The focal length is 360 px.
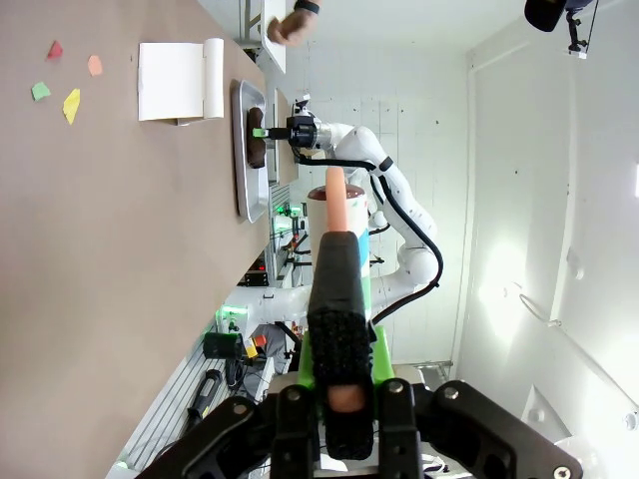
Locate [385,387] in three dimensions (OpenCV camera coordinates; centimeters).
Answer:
(1.8, 4.0, 10.5)

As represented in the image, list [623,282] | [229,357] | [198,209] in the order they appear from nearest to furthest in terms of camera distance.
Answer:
[198,209], [229,357], [623,282]

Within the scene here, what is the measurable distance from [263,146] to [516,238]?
2.873m

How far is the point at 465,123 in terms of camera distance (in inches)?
156.06

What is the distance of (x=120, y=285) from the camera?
0.356 metres

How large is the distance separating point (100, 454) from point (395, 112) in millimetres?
4377

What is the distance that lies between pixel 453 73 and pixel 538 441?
4.659 metres

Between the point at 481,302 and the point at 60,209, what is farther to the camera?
the point at 481,302

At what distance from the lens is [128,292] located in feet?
1.222

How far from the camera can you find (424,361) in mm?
4830

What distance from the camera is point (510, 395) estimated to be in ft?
9.928

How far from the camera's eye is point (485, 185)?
12.211ft

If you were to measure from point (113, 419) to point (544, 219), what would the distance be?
300.7 cm

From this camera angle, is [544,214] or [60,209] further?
[544,214]

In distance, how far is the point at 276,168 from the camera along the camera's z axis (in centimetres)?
229.0

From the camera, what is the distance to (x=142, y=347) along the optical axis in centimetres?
39.9

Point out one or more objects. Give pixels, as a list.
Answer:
- black-bristled brush (337,298)

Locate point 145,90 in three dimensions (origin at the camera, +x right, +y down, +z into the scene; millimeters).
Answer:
(-223, -206, 372)
